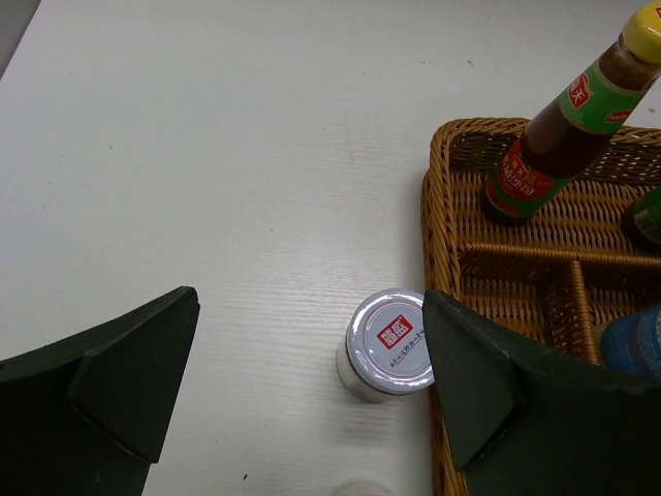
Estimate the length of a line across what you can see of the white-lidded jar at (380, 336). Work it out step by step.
True size ~ 6.0 cm
Edge pixels: (375, 294), (388, 397)
Apparent size = sqrt((388 - 375)**2 + (397 - 294)**2) = 104 px
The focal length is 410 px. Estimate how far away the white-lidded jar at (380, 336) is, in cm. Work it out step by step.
Depth = focal length * true size / apparent size = 410 * 6.0 / 104 = 23.7 cm
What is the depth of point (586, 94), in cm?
24.2
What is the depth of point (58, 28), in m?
0.46
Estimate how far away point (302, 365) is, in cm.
31.9
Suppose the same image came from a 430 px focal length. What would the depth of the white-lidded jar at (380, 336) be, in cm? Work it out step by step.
Depth = focal length * true size / apparent size = 430 * 6.0 / 104 = 24.8 cm
